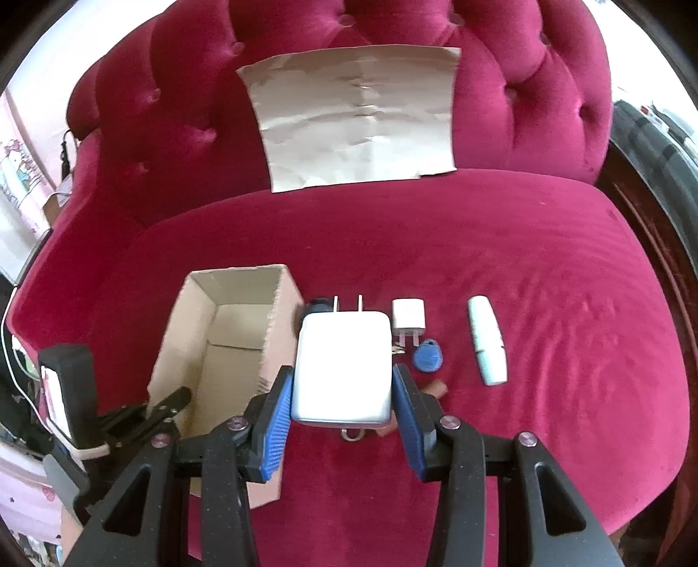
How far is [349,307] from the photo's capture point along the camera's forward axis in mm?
287

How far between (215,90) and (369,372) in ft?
1.58

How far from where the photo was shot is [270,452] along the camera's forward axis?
0.225 feet

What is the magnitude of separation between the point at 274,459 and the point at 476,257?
0.987 feet

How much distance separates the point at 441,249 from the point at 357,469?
256mm

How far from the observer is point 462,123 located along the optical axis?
33.2 centimetres

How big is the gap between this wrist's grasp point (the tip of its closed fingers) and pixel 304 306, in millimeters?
140

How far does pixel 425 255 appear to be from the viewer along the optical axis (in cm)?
30.3

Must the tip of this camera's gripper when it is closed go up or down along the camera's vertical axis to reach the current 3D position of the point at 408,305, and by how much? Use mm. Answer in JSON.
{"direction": "up", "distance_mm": 33}

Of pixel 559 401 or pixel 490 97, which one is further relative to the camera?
pixel 490 97

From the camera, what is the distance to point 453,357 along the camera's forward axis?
24.2 centimetres

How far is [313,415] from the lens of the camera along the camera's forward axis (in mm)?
95

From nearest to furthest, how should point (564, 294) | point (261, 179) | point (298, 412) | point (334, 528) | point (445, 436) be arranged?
point (445, 436) < point (298, 412) < point (334, 528) < point (564, 294) < point (261, 179)

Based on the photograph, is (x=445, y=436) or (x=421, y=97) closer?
(x=445, y=436)

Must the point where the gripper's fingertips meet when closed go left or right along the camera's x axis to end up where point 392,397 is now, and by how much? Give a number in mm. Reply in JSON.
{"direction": "right", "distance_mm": 18}

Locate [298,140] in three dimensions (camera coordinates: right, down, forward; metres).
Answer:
(-0.075, -0.259, 0.369)

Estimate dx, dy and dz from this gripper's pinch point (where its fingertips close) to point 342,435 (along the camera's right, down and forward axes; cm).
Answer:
(-0.3, 8.3, 9.3)

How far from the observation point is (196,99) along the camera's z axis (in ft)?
1.01

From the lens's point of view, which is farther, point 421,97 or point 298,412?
point 421,97

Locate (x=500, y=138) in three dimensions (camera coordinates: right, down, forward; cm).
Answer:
(26.8, -28.2, 34.1)

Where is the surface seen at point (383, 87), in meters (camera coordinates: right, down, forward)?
(0.055, -0.308, 0.290)

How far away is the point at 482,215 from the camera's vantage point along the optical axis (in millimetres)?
321

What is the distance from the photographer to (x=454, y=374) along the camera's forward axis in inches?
9.21

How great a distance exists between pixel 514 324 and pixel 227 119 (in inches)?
20.33

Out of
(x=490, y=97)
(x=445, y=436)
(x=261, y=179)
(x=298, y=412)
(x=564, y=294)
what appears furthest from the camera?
(x=261, y=179)

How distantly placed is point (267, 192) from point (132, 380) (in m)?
0.38

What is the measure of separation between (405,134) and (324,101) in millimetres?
136
